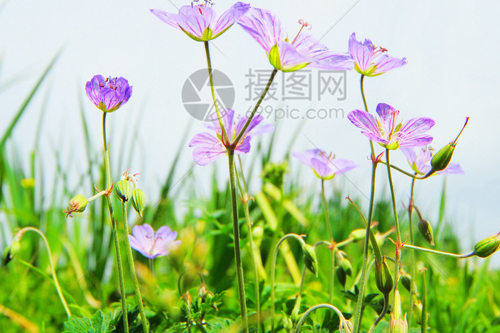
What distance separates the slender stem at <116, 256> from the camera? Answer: 23.1 centimeters
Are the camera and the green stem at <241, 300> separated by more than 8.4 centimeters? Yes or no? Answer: yes
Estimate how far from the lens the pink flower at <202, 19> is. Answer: 21.5 centimeters
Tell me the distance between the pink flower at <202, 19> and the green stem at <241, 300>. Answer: 8.5 centimeters
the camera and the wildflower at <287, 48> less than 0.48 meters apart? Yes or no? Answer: yes
